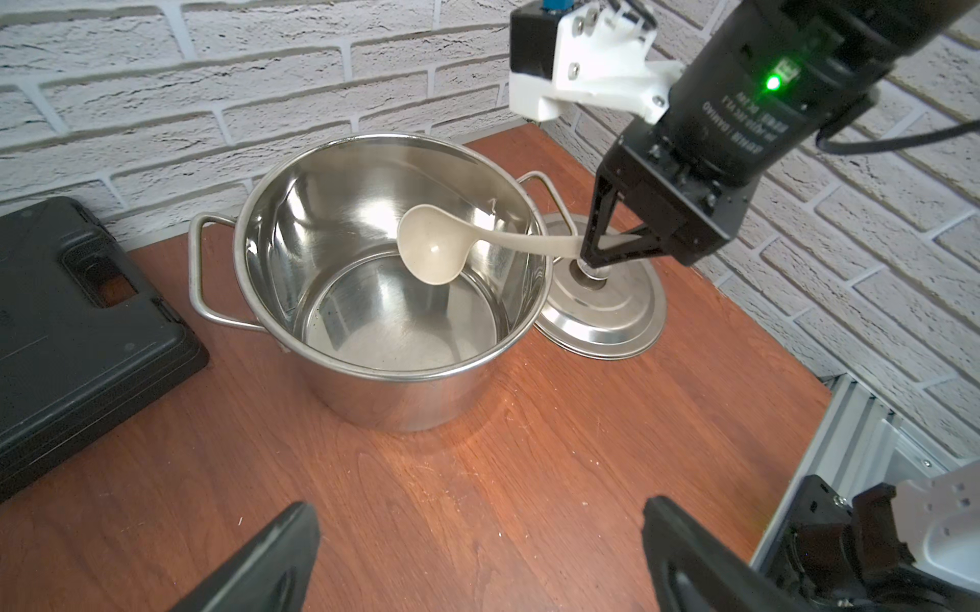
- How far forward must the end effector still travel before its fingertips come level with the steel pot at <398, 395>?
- Approx. 15.5 cm
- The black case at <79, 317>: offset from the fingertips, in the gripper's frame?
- Left by 36.3 cm, down by 5.3 cm, forward by 21.3 cm
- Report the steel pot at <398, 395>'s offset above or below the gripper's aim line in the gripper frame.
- Down by 9.0 cm
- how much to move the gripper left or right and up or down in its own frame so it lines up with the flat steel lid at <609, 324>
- Right by 18.0 cm, down by 14.2 cm
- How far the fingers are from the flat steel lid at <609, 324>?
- Approx. 43.1 cm
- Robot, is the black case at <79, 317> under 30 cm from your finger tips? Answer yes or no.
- No
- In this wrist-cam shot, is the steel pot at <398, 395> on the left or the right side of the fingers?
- Left
